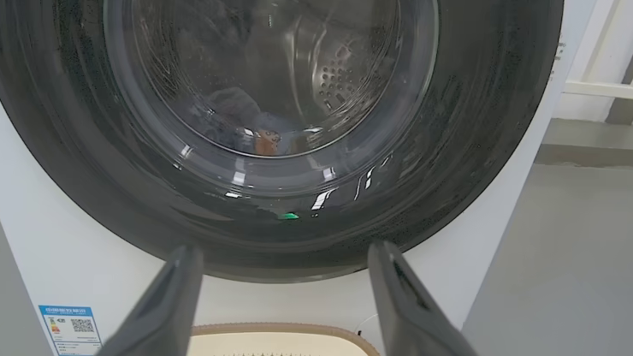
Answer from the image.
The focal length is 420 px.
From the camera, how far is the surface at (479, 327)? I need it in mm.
~697 millimeters.
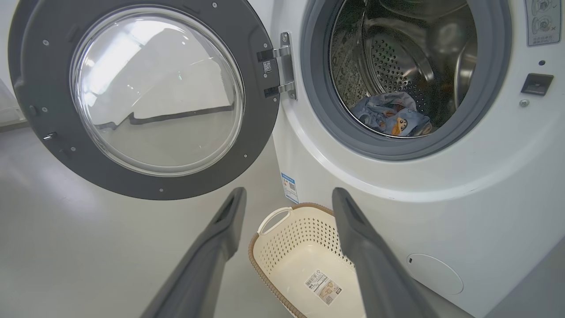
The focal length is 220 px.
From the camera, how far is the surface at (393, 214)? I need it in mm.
~421 millimeters.
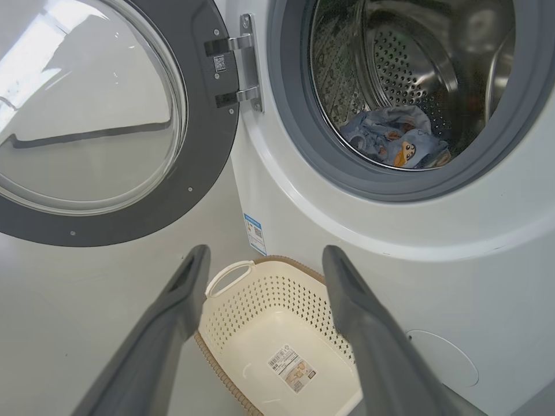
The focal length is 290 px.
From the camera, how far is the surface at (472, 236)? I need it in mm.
~311 millimeters.
